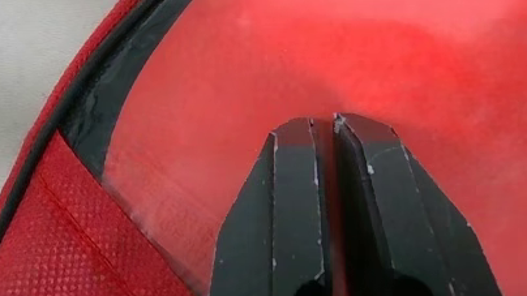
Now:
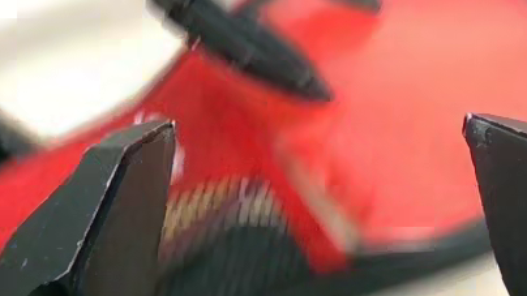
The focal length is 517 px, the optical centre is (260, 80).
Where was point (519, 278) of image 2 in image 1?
on the gripper
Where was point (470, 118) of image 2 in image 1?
on the gripper
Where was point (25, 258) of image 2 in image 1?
on the gripper
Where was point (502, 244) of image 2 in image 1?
on the gripper
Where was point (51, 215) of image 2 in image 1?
on the gripper
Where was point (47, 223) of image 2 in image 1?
on the gripper
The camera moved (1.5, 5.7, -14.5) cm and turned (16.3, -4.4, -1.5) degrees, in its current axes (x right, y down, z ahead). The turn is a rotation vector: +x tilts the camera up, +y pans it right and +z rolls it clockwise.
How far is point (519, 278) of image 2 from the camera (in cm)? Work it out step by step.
Same point in image 1: it moves with the camera, so can't triangulate
Depth ≈ 8.2 cm
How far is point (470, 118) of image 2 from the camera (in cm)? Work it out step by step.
Same point in image 1: it moves with the camera, so can't triangulate
Depth ≈ 10.3 cm
